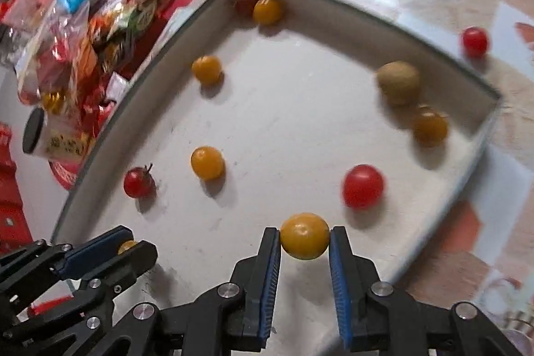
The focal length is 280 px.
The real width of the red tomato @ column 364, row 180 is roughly 21 mm.
